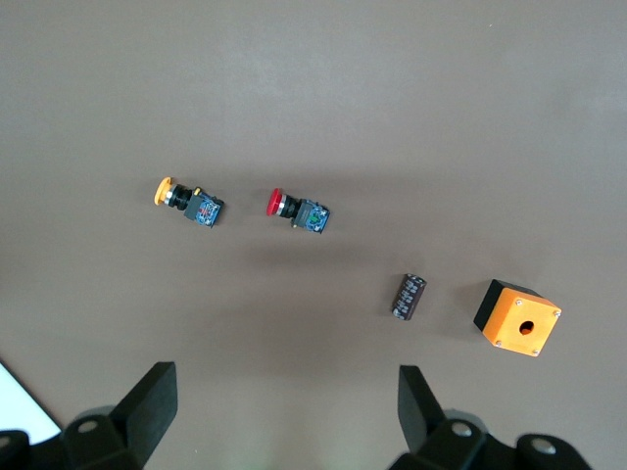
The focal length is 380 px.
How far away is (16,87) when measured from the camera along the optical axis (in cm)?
45.7

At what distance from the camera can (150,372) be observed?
141 mm

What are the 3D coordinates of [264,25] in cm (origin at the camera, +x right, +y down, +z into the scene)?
(-6.2, -25.2, 45.1)

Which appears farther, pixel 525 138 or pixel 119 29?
pixel 525 138

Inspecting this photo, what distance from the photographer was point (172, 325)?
55.7 cm

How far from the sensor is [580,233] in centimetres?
54.6

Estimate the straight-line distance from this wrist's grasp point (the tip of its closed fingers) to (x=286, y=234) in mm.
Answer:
369

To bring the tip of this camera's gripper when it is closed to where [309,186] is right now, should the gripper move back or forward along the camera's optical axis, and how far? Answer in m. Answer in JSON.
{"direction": "forward", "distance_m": 0.345}

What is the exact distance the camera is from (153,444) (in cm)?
12.7

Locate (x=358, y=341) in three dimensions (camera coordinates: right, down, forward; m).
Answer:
(0.064, 0.160, 0.579)

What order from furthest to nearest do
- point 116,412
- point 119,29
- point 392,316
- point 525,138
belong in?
point 392,316 > point 525,138 > point 119,29 > point 116,412

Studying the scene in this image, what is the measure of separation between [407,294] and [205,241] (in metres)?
0.29

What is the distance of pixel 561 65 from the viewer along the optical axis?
48.0 centimetres

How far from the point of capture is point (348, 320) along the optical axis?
56.8 centimetres

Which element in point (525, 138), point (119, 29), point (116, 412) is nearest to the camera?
point (116, 412)

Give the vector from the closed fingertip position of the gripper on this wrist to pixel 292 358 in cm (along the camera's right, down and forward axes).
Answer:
(-2.5, 12.8, 41.8)

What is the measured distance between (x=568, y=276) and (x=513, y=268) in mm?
89

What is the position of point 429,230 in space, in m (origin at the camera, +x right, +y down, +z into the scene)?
(0.160, -0.008, 0.534)

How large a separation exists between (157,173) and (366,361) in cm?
41.0

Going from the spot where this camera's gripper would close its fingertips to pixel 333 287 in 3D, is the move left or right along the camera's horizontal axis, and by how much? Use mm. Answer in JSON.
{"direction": "right", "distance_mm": 36}

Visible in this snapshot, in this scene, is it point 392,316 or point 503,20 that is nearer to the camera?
point 503,20

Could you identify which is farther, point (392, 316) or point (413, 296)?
point (392, 316)

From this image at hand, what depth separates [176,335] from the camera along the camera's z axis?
0.56 metres

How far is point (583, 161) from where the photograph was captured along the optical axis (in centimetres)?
51.6

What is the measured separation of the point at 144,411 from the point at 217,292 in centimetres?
43.3

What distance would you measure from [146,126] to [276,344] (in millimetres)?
353

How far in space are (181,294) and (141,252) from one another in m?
0.08
